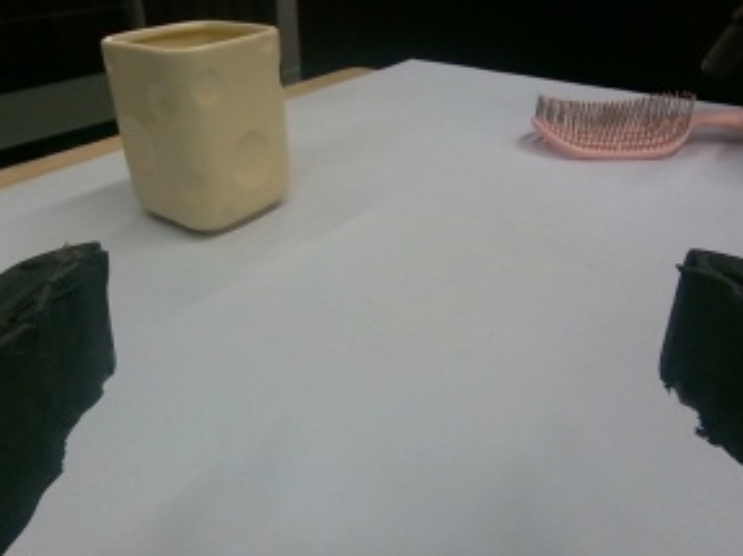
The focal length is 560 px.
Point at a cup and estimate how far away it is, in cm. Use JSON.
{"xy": [190, 71], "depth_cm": 28.7}
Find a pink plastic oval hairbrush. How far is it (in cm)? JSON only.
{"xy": [638, 128], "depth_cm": 43.8}
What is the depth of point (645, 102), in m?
0.456
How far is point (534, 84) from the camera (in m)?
0.615
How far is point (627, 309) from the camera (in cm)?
26.7
